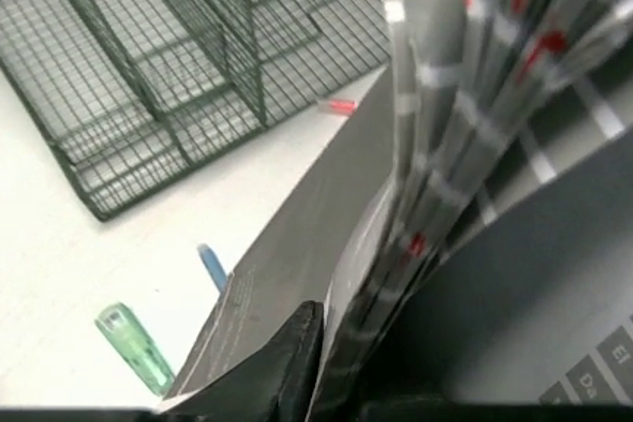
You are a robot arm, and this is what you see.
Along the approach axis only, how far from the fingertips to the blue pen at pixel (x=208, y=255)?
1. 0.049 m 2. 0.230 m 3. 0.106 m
2.
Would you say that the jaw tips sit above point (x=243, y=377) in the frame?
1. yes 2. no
1.
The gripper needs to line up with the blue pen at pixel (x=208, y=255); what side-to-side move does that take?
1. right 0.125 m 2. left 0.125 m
2.
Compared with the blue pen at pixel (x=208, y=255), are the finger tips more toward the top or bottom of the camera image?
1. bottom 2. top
1.
